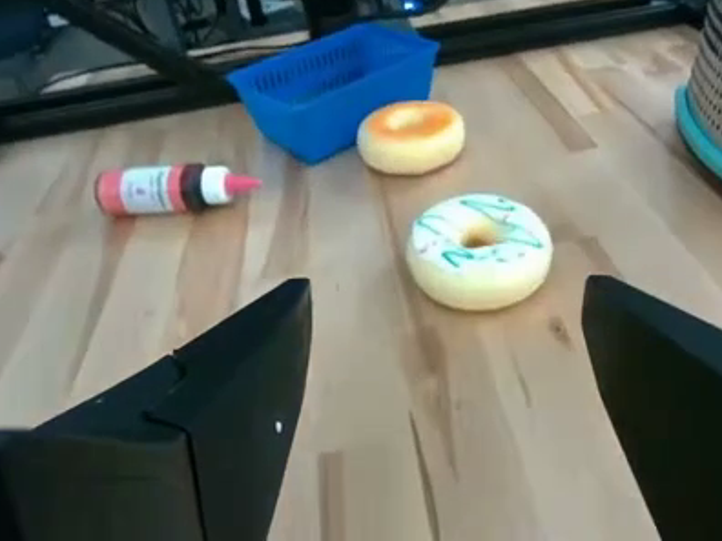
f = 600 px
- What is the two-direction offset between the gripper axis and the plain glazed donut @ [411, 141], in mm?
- 6 mm to the left / 50 mm down.
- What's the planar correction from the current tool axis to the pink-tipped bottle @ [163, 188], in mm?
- 183 mm to the left / 79 mm down.
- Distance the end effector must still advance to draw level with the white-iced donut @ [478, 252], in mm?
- 196 mm.
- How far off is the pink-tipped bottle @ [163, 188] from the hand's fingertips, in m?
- 0.365 m.
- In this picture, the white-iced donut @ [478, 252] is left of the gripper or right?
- Right.
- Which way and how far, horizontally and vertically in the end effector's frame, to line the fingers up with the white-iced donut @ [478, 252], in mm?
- 29 mm to the right / 78 mm down.
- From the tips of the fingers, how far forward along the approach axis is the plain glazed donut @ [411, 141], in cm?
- 32.6 cm.
